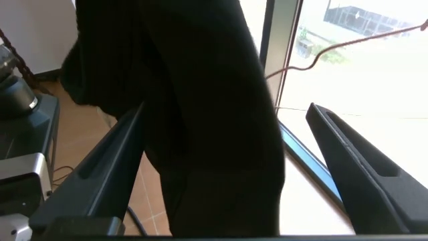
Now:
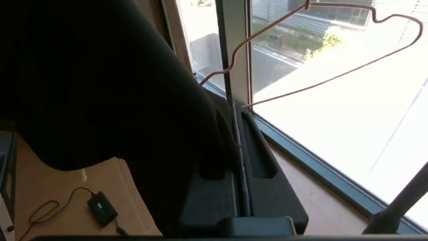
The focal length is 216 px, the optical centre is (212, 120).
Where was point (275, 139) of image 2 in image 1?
[297, 150]
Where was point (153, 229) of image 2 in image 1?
[158, 214]
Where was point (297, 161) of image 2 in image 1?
[317, 177]
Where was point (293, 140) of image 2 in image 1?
[316, 155]
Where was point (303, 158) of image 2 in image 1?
[324, 175]
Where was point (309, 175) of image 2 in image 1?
[326, 194]
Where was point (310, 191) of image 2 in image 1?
[325, 210]
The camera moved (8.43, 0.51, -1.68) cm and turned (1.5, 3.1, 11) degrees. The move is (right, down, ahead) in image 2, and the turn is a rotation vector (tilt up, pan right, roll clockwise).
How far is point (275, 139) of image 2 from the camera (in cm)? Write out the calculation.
In image 1: (297, 150)
Lens distortion: small
With the camera's turn undone = (297, 150) rotated by (-1.5, -3.1, -11) degrees = (289, 140)
Shift in x = 289 - 275 = 14 px
Pixels from centre = 289 - 212 = 77 px
Depth = (focal length * move right - pixels from centre * move ahead) / shift = (216 * 8.43 - 77 * (-1.68)) / 14 = (1820.88 - (-129.36)) / 14 = 1950.24 / 14 = 139.3 cm
